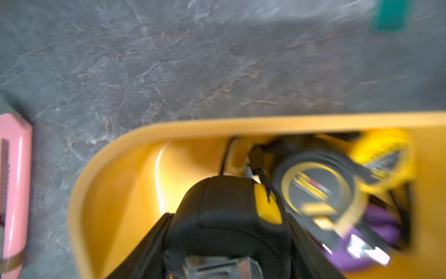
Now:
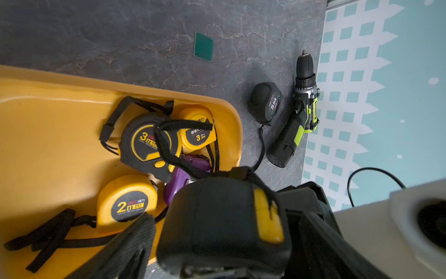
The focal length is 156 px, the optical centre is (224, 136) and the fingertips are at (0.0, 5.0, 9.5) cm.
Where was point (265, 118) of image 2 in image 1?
out of view
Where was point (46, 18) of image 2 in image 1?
[200, 45]
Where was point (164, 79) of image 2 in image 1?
[320, 83]
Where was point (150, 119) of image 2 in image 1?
[310, 155]
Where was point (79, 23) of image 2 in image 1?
[227, 38]
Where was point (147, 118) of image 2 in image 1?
[306, 155]
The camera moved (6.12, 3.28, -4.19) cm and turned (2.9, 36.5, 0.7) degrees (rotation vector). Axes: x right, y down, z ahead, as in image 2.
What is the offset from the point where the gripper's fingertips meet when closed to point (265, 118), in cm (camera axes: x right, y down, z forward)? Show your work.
In image 1: out of view, so can't triangulate
Estimated depth ≈ 28.8 cm
Right of the camera ≈ 7.6 cm
Down from the camera ≈ -3.1 cm
Offset = (right, down, depth) - fingertips = (7.6, -3.1, 28.8) - (0.0, 5.0, 9.5) = (7.6, -8.1, 19.3) cm
Between the fingers? no
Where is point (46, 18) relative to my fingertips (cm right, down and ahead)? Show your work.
In image 1: (200, 45)
Lens distortion: small
Corrected for the turn = (200, 45) rotated by (-2.9, -36.5, -0.7) degrees = (69, 23)
Parallax in x = 69 - 46 = 23 px
Pixels from centre = 69 - 224 = -155 px
Depth = (focal length · move right - pixels from centre · move ahead) / parallax = (156 · 6.12 - (-155) · (-4.19)) / 23 = (954.72 - 649.45) / 23 = 305.27 / 23 = 13.3 cm
Right of the camera ≈ -15.3 cm
Down from the camera ≈ -9.4 cm
Offset = (right, down, depth) - fingertips = (-15.3, -9.4, 13.3) - (0.0, 5.0, 9.5) = (-15.3, -14.4, 3.8) cm
Between the fingers? no
